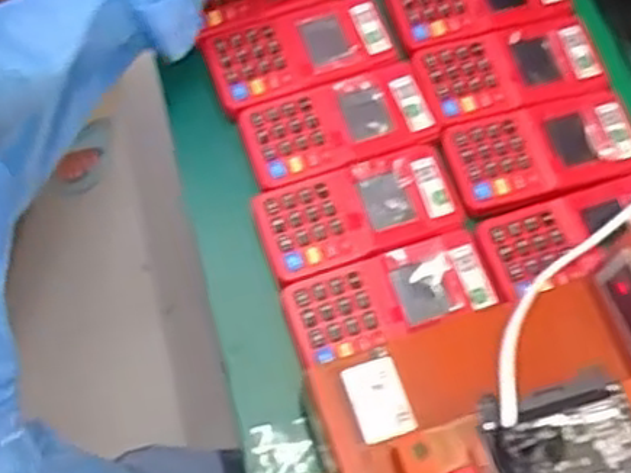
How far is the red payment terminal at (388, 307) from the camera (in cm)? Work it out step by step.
Endpoints: (290, 330), (484, 266)
Real span ~ 12.4 cm
Span in the image = sqrt((484 - 290)**2 + (330 - 266)**2) = 204 px
Focal length ~ 880 px
Depth = focal length * real span / span in the image = 880 * 12.4 / 204 = 53.5 cm
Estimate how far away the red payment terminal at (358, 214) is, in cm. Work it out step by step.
Endpoints: (260, 246), (452, 183)
Real span ~ 12.7 cm
Span in the image = sqrt((452 - 260)**2 + (246 - 183)**2) = 202 px
Depth = focal length * real span / span in the image = 880 * 12.7 / 202 = 55.3 cm
